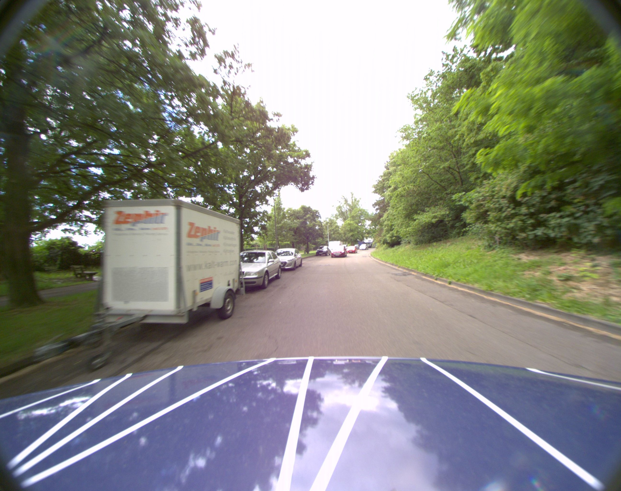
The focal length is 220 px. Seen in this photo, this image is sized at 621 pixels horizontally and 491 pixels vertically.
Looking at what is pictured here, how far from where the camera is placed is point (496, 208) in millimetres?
7937

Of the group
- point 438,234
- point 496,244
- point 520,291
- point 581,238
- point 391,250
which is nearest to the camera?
point 520,291

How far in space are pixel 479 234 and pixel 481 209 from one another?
4442 mm

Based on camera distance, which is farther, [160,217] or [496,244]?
[496,244]

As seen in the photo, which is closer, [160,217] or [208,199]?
[160,217]

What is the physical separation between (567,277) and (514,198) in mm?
2845

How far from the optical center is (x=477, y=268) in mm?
8537

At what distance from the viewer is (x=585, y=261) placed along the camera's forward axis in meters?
5.77

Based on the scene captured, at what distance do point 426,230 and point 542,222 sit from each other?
1176 cm

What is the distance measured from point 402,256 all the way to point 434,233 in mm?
4038

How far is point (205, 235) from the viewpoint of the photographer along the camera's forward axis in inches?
174

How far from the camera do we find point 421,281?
9544 mm

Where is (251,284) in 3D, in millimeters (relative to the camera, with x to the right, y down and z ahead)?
(-2077, 1242, 7495)

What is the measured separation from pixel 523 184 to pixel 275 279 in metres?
10.1

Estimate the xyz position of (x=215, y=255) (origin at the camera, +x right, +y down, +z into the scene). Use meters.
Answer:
(-2.14, 0.16, 4.85)

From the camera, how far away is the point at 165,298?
3.52 meters

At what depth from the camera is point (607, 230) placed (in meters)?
5.19

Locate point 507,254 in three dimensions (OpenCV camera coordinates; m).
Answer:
(7.64, 0.25, 8.52)

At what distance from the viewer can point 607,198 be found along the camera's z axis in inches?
203

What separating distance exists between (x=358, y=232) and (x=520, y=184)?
67440 millimetres

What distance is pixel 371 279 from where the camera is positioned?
10674 millimetres

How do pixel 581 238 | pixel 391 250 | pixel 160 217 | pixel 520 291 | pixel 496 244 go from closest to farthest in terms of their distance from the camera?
pixel 160 217, pixel 520 291, pixel 581 238, pixel 496 244, pixel 391 250

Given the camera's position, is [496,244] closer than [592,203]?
No
